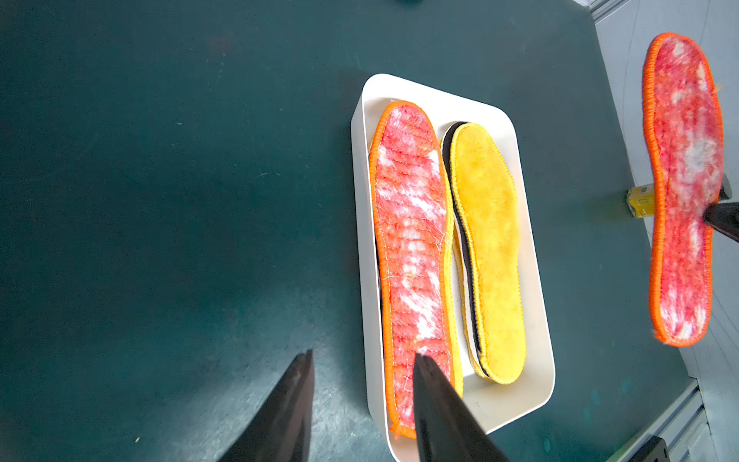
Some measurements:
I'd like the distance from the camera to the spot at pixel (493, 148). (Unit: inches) 10.4
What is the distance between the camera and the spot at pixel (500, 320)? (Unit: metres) 0.236
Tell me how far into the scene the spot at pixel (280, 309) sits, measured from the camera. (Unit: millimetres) 181
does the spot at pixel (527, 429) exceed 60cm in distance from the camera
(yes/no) no
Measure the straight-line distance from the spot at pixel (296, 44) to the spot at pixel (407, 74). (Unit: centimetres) 11.4
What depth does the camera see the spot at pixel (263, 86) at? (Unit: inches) 7.9
